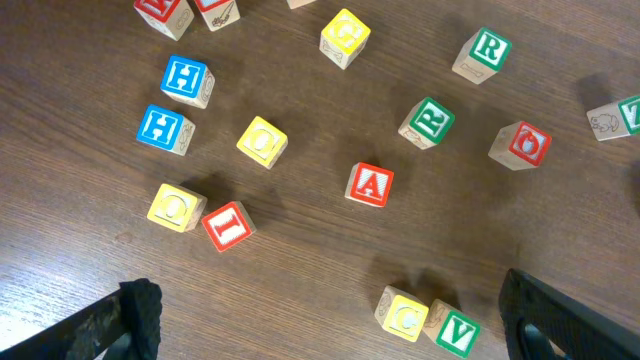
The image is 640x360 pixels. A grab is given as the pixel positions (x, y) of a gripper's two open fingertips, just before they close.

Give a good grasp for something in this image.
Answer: [[148, 80], [237, 95]]

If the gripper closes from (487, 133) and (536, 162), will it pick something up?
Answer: Yes

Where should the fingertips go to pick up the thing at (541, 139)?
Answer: [[496, 108], [527, 189]]

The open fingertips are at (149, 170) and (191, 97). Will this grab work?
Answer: No

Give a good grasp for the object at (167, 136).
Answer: [[134, 122], [209, 145]]

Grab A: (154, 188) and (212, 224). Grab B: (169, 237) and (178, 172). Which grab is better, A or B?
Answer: B

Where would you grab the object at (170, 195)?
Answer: [[172, 231], [195, 184]]

